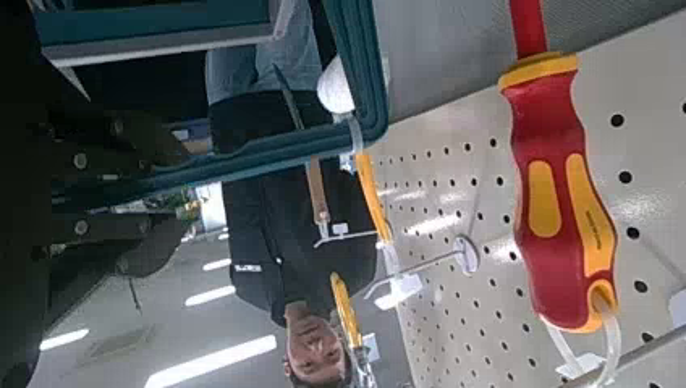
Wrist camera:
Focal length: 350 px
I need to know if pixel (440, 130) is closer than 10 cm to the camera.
no
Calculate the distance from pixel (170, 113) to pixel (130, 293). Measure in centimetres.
Just about 460.7 cm.
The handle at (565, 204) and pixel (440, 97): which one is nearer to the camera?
The handle at (565, 204) is nearer the lens.
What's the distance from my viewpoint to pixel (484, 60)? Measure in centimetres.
Roughly 28.6 cm from the viewpoint.
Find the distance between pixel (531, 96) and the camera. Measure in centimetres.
The camera is 12.0 cm from pixel (531, 96).
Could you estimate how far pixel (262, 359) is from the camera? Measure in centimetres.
334.4 cm, roughly.
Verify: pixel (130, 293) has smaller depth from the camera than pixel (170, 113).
no
